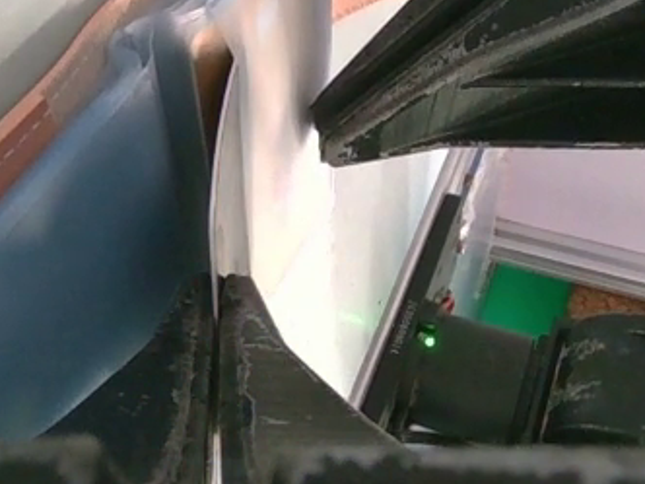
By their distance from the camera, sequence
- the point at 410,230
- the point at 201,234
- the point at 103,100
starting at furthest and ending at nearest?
1. the point at 410,230
2. the point at 201,234
3. the point at 103,100

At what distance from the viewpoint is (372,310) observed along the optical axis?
395 mm

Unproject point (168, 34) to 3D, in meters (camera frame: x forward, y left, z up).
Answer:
(0.133, 0.025, 0.034)

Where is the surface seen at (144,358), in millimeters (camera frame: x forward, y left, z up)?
(100, 22, -14)

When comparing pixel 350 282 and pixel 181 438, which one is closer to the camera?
pixel 181 438

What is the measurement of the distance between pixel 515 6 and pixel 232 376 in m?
0.102

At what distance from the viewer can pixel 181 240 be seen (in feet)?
0.507

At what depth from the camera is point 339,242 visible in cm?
30.7

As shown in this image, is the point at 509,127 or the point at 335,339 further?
the point at 335,339

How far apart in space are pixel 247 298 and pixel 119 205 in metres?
0.026

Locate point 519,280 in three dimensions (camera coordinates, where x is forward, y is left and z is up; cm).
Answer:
(85.0, -19.0, -3.7)

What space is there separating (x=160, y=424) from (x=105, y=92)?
6.3 cm

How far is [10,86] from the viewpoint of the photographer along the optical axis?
0.365 feet

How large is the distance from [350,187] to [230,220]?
139 millimetres

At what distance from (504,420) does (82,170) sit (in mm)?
348

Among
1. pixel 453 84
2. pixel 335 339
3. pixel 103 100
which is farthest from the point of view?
pixel 335 339

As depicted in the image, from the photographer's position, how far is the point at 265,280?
19.3cm

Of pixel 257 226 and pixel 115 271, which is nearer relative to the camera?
pixel 115 271

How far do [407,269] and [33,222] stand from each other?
1.134 ft

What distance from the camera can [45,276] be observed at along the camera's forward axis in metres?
0.116

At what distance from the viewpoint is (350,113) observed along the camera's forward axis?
0.185 metres

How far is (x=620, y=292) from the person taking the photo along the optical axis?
0.813m

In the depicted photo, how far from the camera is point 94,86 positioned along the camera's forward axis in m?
0.124
